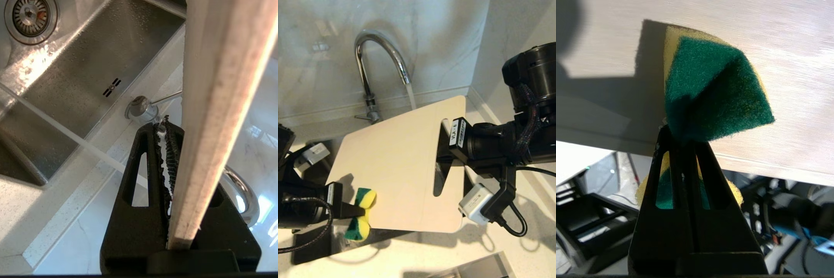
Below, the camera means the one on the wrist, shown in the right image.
The spot at pixel (767, 188) to the spot at pixel (821, 220), how far?
[A] 6 cm [B] 13 cm [C] 2 cm [D] 3 cm
B

Any idea how far the spot at pixel (790, 201) is from the spot at pixel (557, 226)?
[A] 85 cm [B] 55 cm [C] 132 cm [D] 206 cm
B

Is the spot at pixel (563, 225) more distant from the camera than 40 cm?
[A] No [B] Yes
B

Report the depth value at the spot at pixel (790, 201).
[A] 41 cm [B] 58 cm [C] 29 cm [D] 82 cm
B

Range to the spot at pixel (559, 218)?
[A] 42 cm [B] 61 cm [C] 88 cm
B

Say whether the spot at pixel (821, 220) is located less than 29 cm from the camera that shot this.
[A] Yes [B] No
B

what depth is the spot at pixel (767, 188) at
[A] 61 cm [B] 39 cm
A

